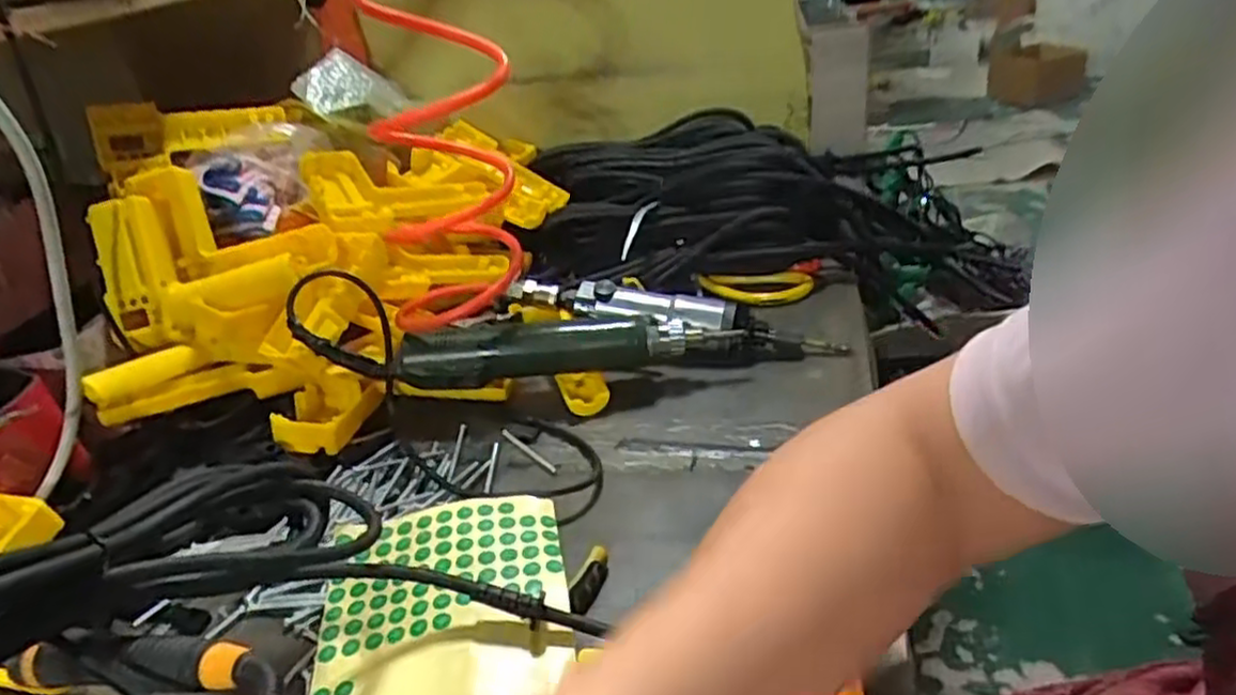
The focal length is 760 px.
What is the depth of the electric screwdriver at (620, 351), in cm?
57.8
